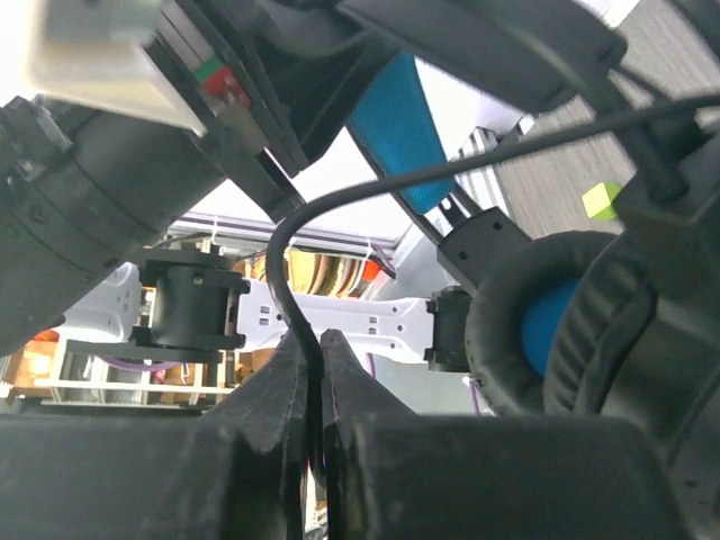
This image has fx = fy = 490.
Question: Please tell me the depth of point (593, 145) as seen from the camera.
(A) 90.7 centimetres
(B) 52.1 centimetres
Answer: B

Question: Find out if point (138, 358) is farther than 20 centimetres from the camera
(A) No
(B) Yes
Answer: B

Question: How far is point (262, 91) to point (704, 296)?
(A) 8.8 centimetres
(B) 12.8 centimetres
Answer: B

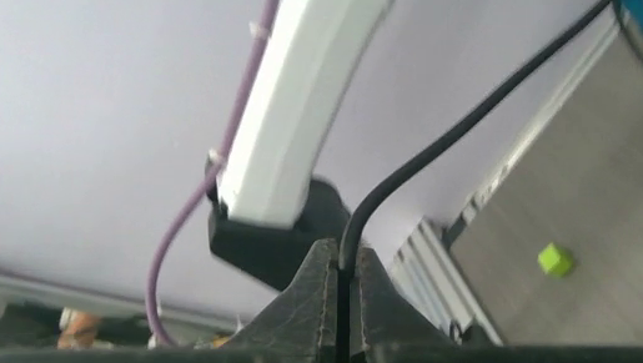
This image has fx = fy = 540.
Question: Please tell me the depth of point (445, 64) as seen from the camera.
(A) 611.8 centimetres
(B) 73.3 centimetres
(C) 148.7 centimetres
(D) 301.6 centimetres
Answer: B

Question: Find out if point (367, 79) is farther than 44 centimetres from the camera
(A) Yes
(B) No
Answer: A

Question: How far is point (445, 64) to point (525, 130)?
(A) 16.1 centimetres
(B) 6.4 centimetres
(C) 10.2 centimetres
Answer: A

